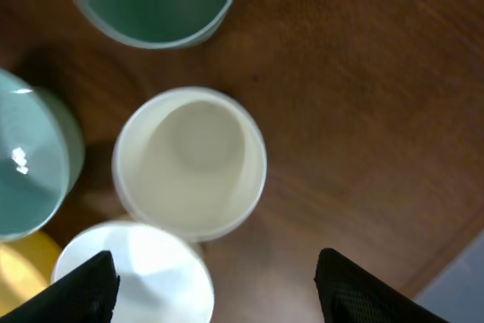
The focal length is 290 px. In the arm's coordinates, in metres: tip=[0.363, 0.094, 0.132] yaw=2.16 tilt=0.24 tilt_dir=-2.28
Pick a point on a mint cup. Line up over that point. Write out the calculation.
Mint cup: at (148, 23)
Where the gripper would land: (228, 170)
Gap right in the image ~ -0.059 m
Gap up in the image ~ 0.103 m
Image right, in the arm's axes = (cos(yaw), sin(yaw)) = (cos(2.16), sin(2.16)) = (-0.556, 0.831)
Image up, in the arm's axes = (-sin(yaw), cos(yaw)) = (-0.831, -0.556)
Move = gap right * image right + gap up * image up = -0.059 * (-0.556, 0.831) + 0.103 * (-0.831, -0.556) = (-0.053, -0.106) m
New position = tip + move = (0.363, 0.094) + (-0.053, -0.106) = (0.310, -0.012) m
Length of the move = sqrt((-0.053)**2 + (-0.106)**2) = 0.119 m
Lined up before moving (within 0.02 m)? 0.119 >= 0.02, so no
